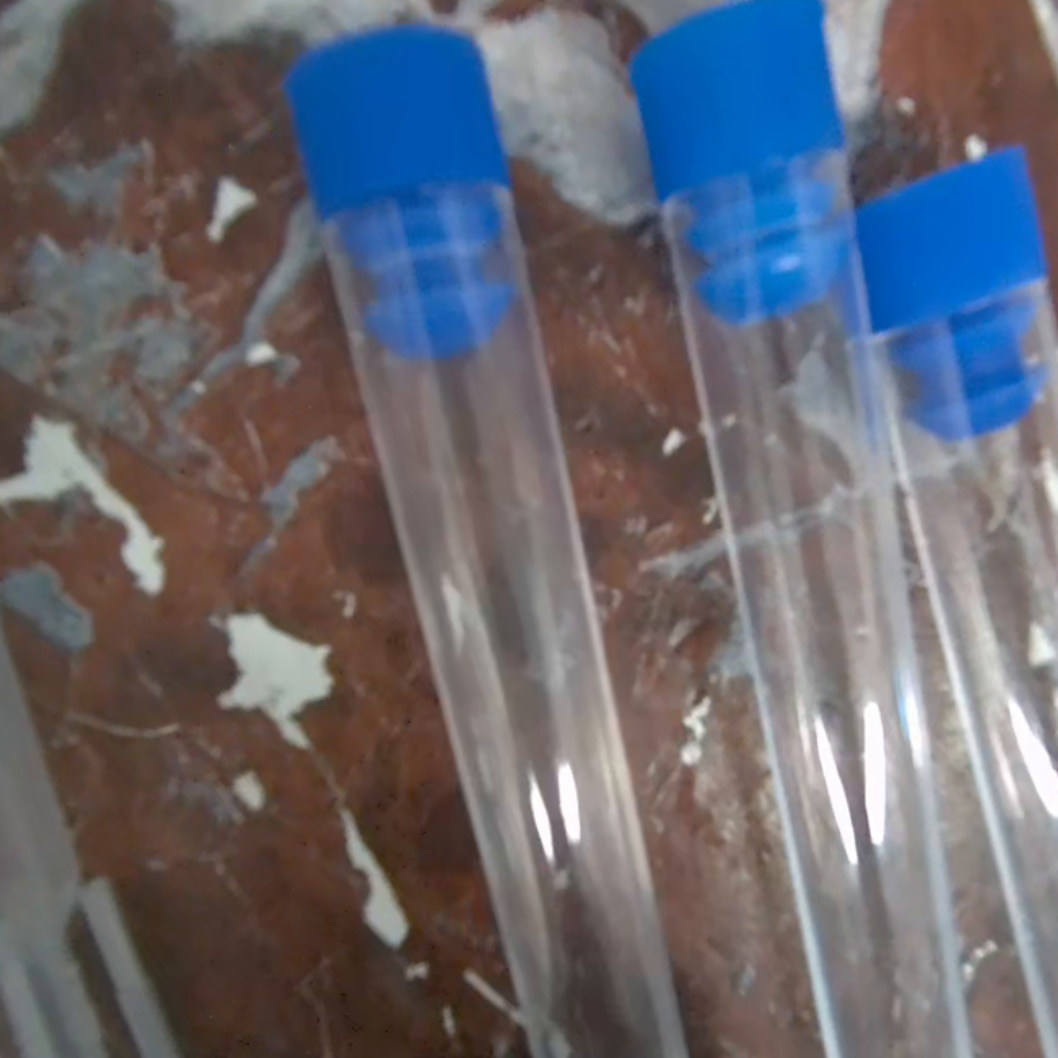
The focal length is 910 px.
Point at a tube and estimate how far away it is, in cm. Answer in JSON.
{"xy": [402, 154], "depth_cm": 7.1}
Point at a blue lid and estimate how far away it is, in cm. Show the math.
Pixel: (736, 98)
Edge pixels: (641, 118), (828, 63)
Size in pixels = √((828 − 641)² + (118 − 63)²) = 195 px
Real size ≈ 1.5 cm
Depth = focal length × real size / size in pixels = 910 × 1.5 / 195 = 7.0 cm
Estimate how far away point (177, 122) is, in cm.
7.6
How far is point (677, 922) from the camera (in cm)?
9.6
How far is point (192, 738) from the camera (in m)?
0.085
